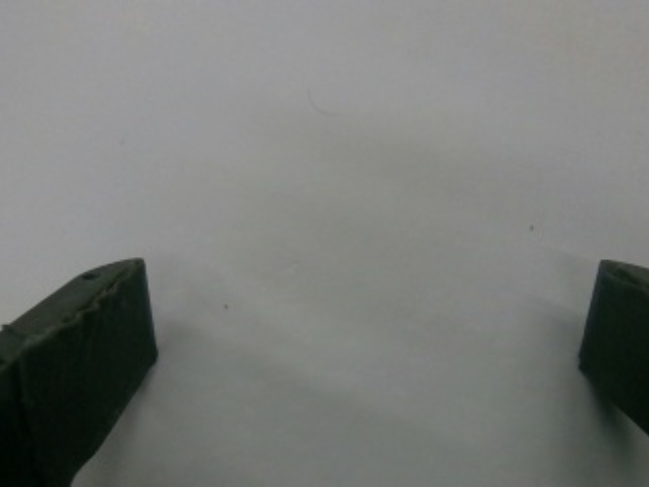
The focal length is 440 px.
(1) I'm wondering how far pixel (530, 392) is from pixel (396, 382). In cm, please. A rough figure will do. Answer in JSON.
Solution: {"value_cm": 3}
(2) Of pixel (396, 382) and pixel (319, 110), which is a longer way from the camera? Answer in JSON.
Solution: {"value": "pixel (319, 110)"}
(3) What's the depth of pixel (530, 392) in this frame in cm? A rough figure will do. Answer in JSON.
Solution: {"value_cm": 10}
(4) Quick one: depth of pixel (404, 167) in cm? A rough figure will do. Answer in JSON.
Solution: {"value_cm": 12}
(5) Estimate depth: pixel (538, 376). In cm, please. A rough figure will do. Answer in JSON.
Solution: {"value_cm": 10}
